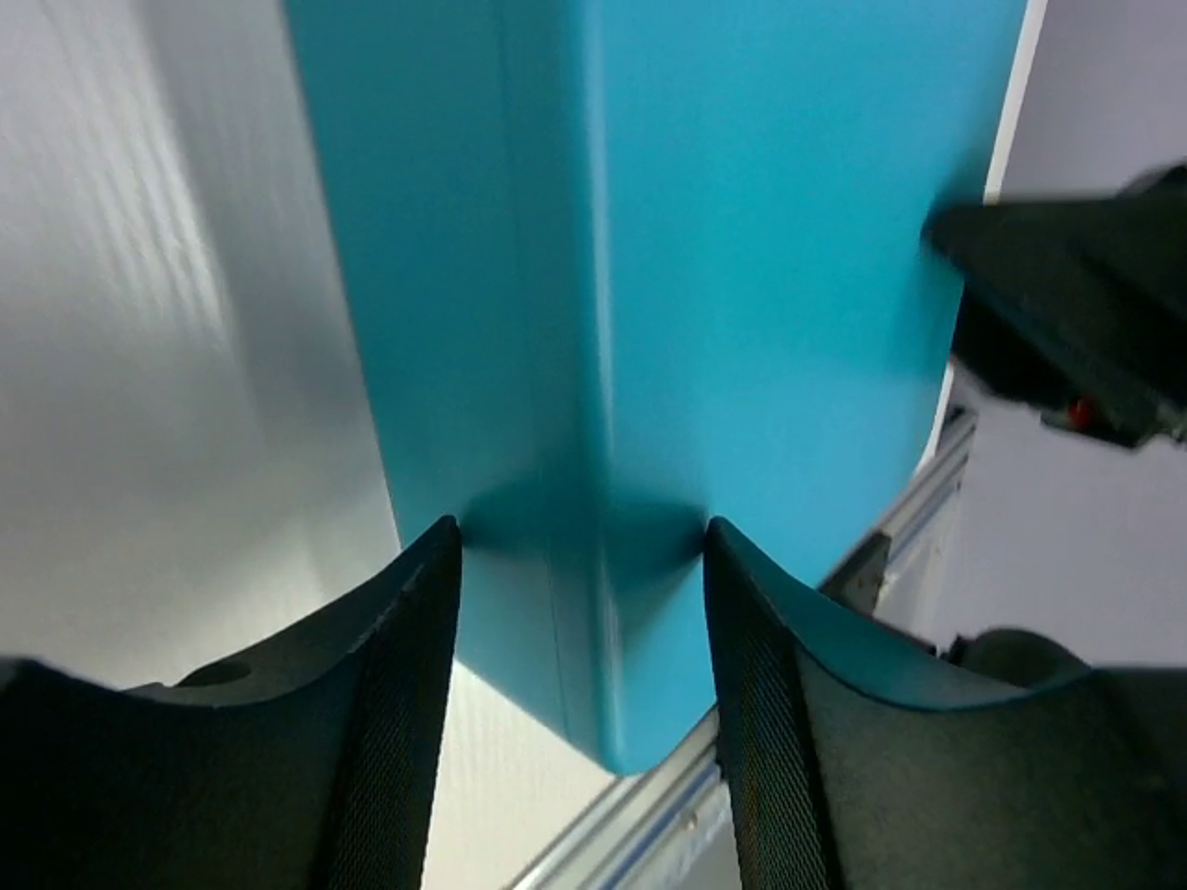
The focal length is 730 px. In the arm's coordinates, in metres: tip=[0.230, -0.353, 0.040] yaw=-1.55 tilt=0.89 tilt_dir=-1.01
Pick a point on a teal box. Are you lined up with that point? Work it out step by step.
Teal box: at (653, 306)
Going straight down, the gripper lands at: (578, 538)
Gap right in the image ~ -0.006 m (measured in the arm's xy plane; from this camera angle, the point appears right of the landing spot)
Gap up in the image ~ 0.053 m
Image right, in the arm's axes = (cos(yaw), sin(yaw)) = (cos(-1.55), sin(-1.55)) = (0.021, -1.000)
Image up, in the arm's axes = (-sin(yaw), cos(yaw)) = (1.000, 0.021)
Move = gap right * image right + gap up * image up = -0.006 * (0.021, -1.000) + 0.053 * (1.000, 0.021) = (0.053, 0.007) m
Goal = tip + move = (0.230, -0.353) + (0.053, 0.007) = (0.283, -0.346) m
Length of the move = sqrt(0.053**2 + 0.007**2) = 0.053 m
Lined up (within 0.02 m)? 0.053 >= 0.02, so no
